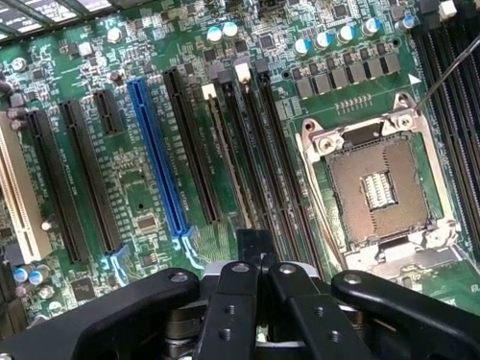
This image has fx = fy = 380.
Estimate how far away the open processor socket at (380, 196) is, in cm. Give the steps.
Actual span ~ 8.7 cm
Endpoints: (359, 122), (402, 270)
Span in the image = sqrt((402 - 359)**2 + (270 - 122)**2) = 154 px
Depth = focal length * actual span / span in the image = 380 * 8.7 / 154 = 21.5 cm
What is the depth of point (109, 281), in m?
0.222
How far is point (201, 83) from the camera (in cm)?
21.9
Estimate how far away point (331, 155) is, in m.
0.215
